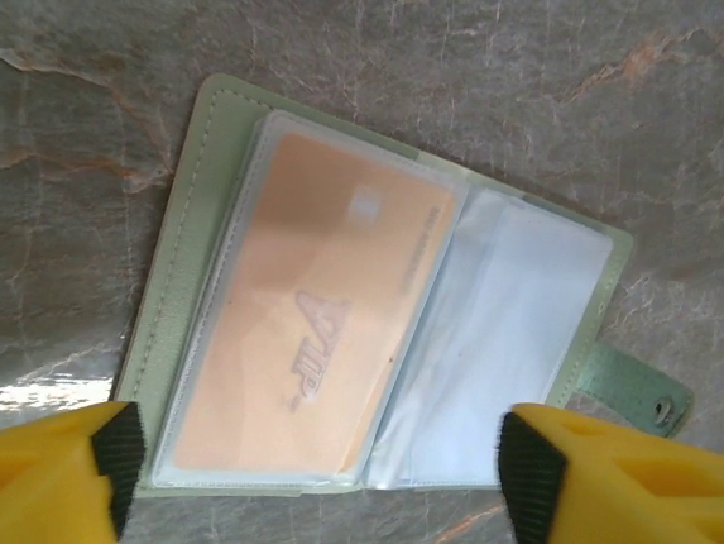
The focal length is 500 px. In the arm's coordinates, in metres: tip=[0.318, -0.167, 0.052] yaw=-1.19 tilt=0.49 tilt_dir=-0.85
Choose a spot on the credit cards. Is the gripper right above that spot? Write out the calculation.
Credit cards: pixel (306, 329)
Spot straight below the gripper: (256, 344)
Gap right in the image ≈ 0.012 m
Gap up in the image ≈ 0.001 m
Image right, in the arm's axes = (cos(yaw), sin(yaw)) = (cos(-1.19), sin(-1.19)) = (0.372, -0.928)
Image up, in the arm's axes = (-sin(yaw), cos(yaw)) = (0.928, 0.372)
Move = gap right · image right + gap up · image up = 0.012 · (0.372, -0.928) + 0.001 · (0.928, 0.372) = (0.005, -0.011) m
New position = tip + move = (0.318, -0.167) + (0.005, -0.011) = (0.323, -0.178) m
Length of the move = √(0.005² + (-0.011)²) = 0.012 m
Lined up (within 0.02 m)? 0.012 < 0.02, so yes
